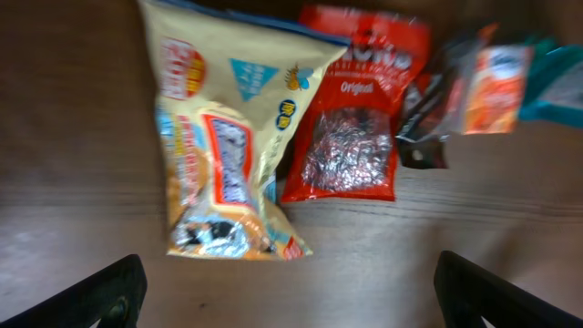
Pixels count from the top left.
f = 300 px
Of point (233,96) and point (504,206), the more distant from the viewpoint is point (504,206).
Of point (111,250) and point (365,47), the more distant from the viewpoint is point (111,250).
Of point (218,47) and point (303,304), the more distant from the viewpoint is point (303,304).
